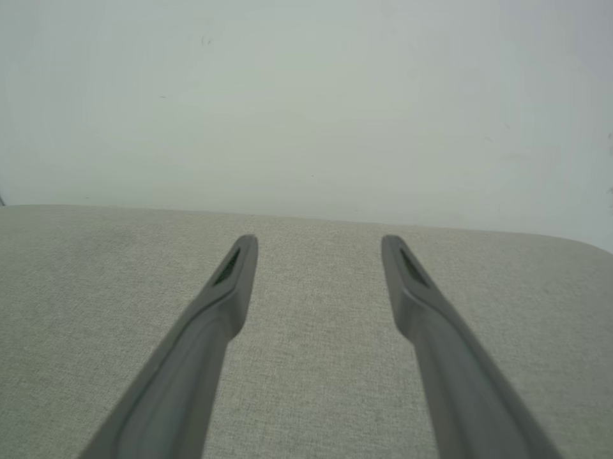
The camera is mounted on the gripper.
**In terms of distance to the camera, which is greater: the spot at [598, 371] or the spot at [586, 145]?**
the spot at [586, 145]

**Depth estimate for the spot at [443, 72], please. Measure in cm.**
49.0 cm

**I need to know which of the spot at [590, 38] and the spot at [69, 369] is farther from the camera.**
the spot at [590, 38]

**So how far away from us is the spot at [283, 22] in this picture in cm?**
49.4 cm

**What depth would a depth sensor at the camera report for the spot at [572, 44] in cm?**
44.2 cm

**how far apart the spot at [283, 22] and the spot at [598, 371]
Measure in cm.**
59.1 cm

